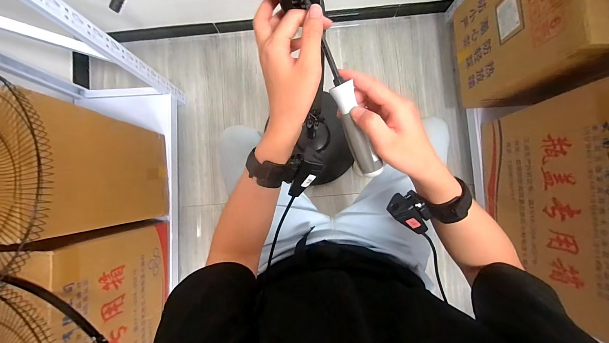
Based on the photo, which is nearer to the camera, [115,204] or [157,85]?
[115,204]

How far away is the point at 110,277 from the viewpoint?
0.708 metres

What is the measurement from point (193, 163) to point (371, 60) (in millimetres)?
950

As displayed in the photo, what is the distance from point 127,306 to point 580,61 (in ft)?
4.446

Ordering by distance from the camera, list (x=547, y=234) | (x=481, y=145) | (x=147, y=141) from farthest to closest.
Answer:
1. (x=481, y=145)
2. (x=147, y=141)
3. (x=547, y=234)

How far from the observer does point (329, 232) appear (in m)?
0.577

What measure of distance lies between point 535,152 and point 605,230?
263mm

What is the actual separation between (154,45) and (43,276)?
3.541 ft

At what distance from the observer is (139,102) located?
106.4 cm

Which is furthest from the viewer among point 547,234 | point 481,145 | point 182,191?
point 182,191

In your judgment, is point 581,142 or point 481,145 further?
point 481,145

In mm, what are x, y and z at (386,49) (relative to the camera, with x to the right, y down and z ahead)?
(381, -569, 1192)

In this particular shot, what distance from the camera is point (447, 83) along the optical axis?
116.7cm

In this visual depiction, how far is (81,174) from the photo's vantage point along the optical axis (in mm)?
654

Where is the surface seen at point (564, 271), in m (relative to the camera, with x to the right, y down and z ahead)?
(0.672, 0.258, 0.663)

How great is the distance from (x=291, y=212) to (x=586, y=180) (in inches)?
27.84

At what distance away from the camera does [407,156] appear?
277 mm

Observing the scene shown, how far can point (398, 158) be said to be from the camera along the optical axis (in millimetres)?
276

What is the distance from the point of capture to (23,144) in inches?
19.67

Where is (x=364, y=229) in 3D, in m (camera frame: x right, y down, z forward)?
(0.137, 0.132, 0.583)

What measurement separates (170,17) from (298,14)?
1136 mm

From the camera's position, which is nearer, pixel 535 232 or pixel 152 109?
pixel 535 232

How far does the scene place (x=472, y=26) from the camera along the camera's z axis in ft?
3.052
